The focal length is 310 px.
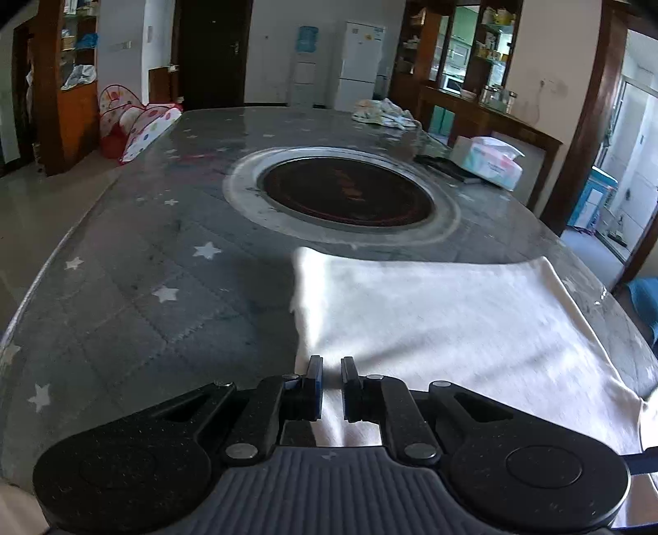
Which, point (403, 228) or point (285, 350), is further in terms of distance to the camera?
point (403, 228)

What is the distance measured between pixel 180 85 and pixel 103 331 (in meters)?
4.44

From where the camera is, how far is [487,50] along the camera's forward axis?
194.9cm

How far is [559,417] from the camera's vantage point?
15.7 cm

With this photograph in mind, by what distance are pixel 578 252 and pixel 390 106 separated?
223.0 centimetres

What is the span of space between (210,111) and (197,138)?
11.83 inches

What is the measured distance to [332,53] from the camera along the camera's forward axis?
123.53 inches

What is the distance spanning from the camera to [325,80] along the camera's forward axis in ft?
11.12

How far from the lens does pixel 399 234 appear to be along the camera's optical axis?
310 millimetres

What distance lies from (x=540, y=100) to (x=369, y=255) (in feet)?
7.76

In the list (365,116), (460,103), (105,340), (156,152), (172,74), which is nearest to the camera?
(105,340)

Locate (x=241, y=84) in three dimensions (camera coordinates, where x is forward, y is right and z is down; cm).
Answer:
(331.5, -121.3, -274.9)

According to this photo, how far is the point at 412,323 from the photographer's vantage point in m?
0.21

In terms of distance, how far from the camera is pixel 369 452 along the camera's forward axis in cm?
6.2

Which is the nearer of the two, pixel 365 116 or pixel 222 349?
pixel 222 349

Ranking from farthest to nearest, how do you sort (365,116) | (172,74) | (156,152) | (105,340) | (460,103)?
(172,74) → (460,103) → (365,116) → (156,152) → (105,340)

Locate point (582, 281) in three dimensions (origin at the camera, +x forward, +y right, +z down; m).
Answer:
(0.309, 0.338, -0.011)

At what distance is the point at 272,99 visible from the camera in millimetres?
3523

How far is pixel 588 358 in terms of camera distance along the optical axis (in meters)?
0.20

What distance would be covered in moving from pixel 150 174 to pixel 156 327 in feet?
0.97

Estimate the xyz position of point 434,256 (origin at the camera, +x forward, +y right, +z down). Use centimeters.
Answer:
(28.6, 10.1, -3.2)

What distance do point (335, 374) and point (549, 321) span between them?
0.21m

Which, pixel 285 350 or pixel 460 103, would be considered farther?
pixel 460 103
